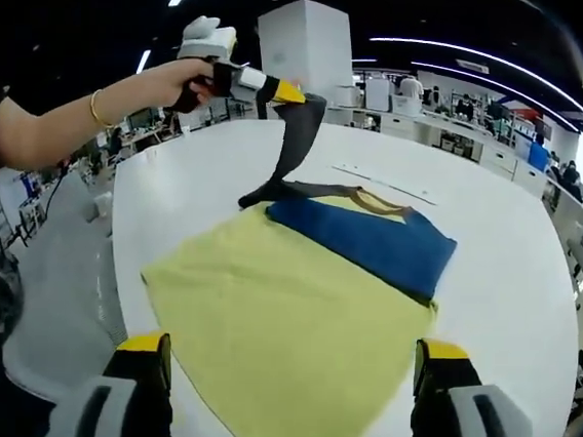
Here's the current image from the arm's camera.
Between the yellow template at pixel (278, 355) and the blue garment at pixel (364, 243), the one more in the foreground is the yellow template.
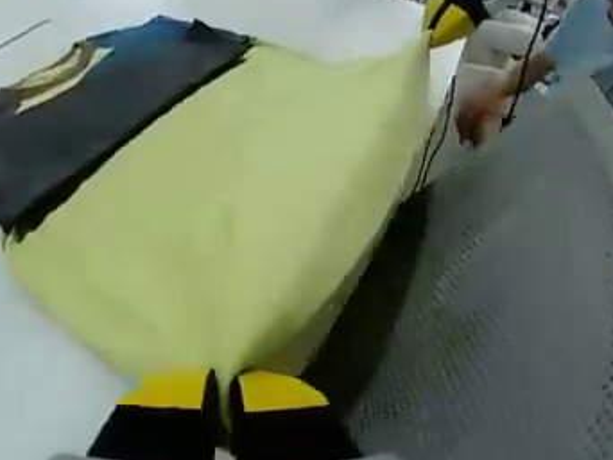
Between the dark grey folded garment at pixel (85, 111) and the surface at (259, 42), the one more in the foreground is the dark grey folded garment at pixel (85, 111).
